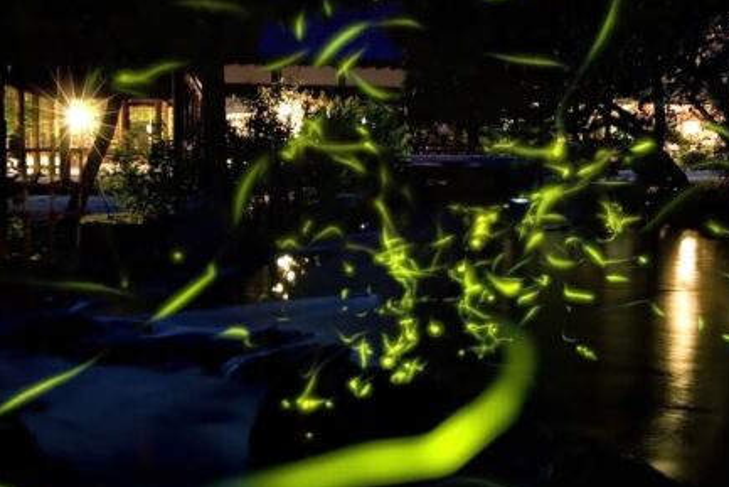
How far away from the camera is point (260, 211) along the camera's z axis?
57.4 ft

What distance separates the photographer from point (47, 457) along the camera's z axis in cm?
877

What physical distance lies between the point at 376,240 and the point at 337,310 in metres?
5.59

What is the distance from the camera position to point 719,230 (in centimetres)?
1947

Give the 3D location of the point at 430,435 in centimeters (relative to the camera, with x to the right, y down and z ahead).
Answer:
(38, 111, 809)

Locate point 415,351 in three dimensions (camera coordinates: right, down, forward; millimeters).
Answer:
(385, 830, 10809)

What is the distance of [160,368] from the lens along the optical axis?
1088cm

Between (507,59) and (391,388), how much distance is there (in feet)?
6.91

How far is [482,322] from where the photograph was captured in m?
12.3

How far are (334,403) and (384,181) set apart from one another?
40.9ft

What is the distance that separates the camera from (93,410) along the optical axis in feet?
33.1

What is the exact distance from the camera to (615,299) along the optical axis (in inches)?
577

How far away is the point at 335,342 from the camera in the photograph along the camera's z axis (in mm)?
11000

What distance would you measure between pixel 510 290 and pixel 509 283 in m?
0.08

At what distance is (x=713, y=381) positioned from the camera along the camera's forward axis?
10374 mm

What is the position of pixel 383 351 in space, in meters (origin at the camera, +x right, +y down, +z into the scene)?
(0.14, 0.82, 10.66)

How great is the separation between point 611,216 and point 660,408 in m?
3.18
